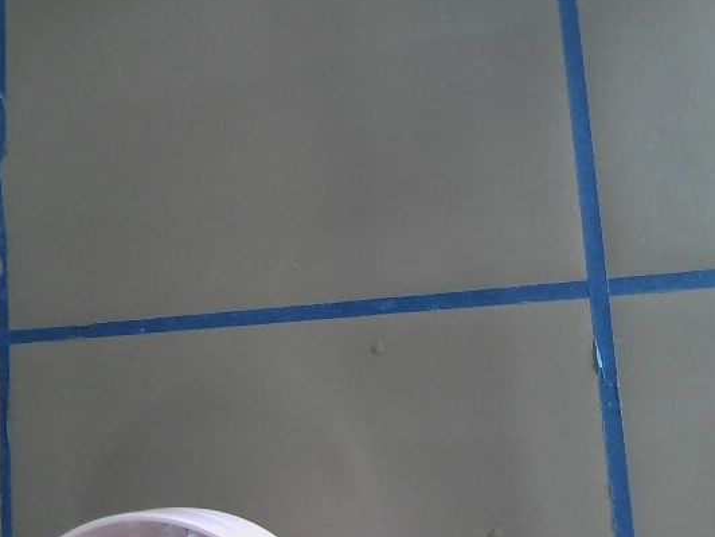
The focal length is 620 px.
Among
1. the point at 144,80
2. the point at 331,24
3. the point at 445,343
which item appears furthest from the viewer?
the point at 144,80

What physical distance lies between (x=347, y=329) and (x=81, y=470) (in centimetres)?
21.1

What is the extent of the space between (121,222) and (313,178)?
5.56 inches

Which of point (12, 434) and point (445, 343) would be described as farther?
point (12, 434)

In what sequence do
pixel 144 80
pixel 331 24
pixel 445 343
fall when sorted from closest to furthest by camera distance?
1. pixel 445 343
2. pixel 331 24
3. pixel 144 80

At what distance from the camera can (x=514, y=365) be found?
35.7 cm

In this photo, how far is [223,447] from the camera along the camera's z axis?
398 mm

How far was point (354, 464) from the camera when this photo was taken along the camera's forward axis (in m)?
0.376

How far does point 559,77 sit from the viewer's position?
362mm

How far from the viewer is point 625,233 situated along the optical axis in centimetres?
34.7

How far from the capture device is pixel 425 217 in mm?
376

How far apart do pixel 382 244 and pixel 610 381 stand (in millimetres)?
151

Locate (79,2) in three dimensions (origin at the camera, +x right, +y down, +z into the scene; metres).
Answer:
(-0.202, -0.194, 0.451)

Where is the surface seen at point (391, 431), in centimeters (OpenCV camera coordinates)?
(2.0, 9.7, 37.2)

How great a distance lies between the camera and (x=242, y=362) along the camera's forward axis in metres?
0.399

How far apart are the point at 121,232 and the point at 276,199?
115 mm

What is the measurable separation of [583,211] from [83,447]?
14.09 inches

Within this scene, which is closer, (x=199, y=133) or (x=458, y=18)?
(x=458, y=18)

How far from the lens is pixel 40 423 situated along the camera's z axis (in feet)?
1.421

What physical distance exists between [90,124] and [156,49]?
7.1cm

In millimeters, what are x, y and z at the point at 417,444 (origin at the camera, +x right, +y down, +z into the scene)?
(35, 104, 367)

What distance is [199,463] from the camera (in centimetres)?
40.1

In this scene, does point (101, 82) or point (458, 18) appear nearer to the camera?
point (458, 18)
